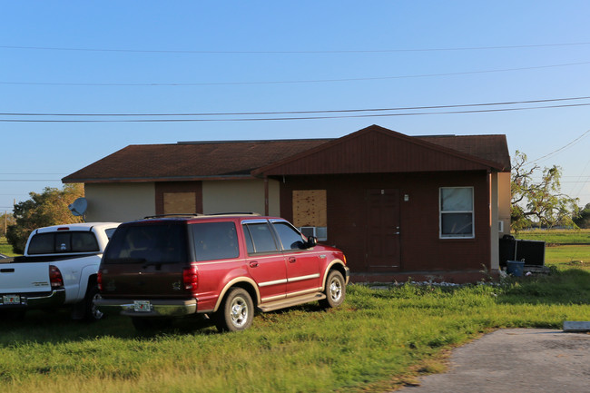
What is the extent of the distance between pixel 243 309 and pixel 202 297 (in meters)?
1.00

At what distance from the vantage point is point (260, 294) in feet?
33.1

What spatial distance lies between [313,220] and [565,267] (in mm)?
9735

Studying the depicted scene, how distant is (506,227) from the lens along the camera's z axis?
20453 mm

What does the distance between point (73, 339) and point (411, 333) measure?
16.7 ft

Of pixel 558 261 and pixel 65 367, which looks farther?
pixel 558 261

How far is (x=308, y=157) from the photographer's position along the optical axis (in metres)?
16.8

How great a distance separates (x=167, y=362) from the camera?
7.46 m

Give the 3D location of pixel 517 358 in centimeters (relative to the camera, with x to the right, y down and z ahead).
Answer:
(255, 186, 720)

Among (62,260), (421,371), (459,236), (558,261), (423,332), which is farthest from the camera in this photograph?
(558,261)

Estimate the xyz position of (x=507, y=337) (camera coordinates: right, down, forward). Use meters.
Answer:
(2.92, 1.93, 8.63)

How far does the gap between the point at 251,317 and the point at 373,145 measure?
792cm

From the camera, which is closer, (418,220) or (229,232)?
(229,232)

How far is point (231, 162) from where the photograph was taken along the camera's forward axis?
66.0ft

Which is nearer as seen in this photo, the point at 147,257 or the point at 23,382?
the point at 23,382

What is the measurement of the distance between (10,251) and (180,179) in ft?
106

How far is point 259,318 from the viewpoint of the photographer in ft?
36.4

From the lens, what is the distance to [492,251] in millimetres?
17312

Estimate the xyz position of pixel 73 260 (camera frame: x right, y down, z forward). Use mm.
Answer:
(-3825, 1095, 10828)

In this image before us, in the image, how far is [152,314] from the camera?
9125 mm

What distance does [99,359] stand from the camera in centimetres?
786

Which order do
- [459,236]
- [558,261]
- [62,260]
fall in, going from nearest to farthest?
[62,260], [459,236], [558,261]

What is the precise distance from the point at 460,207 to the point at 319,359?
11.2 metres
